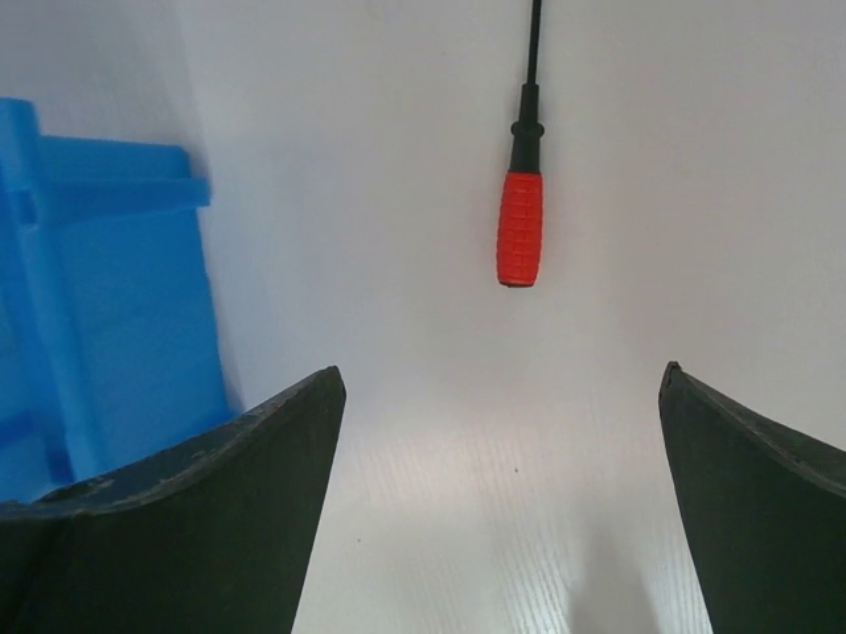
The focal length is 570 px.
Measured against the claw, the screwdriver lies right.
The forward offset of the screwdriver from the gripper's fingertips along the approach axis is 137 mm.
The straight-line distance between the gripper tips and the blue bin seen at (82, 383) is 181 mm.
